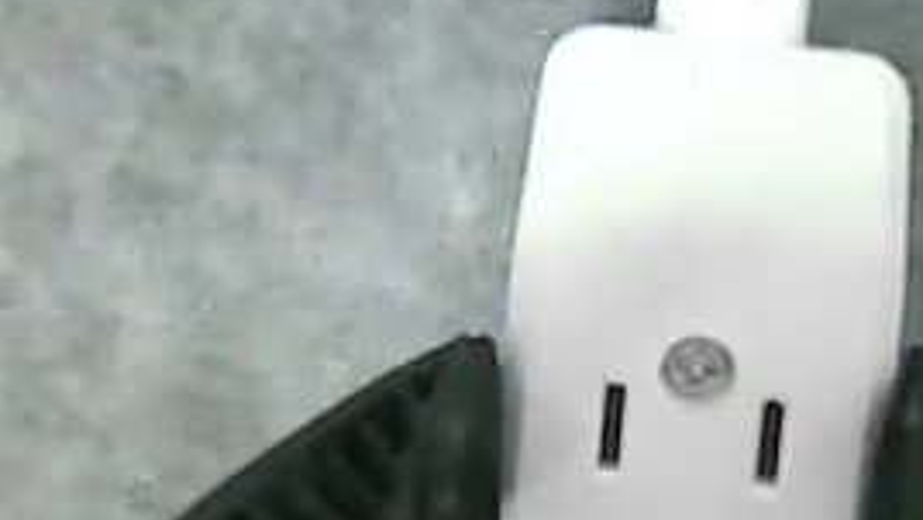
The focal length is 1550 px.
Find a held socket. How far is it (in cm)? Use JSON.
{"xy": [714, 201], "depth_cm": 11.8}
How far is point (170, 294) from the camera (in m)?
0.137
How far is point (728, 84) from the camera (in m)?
0.118
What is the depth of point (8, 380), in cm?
13.9
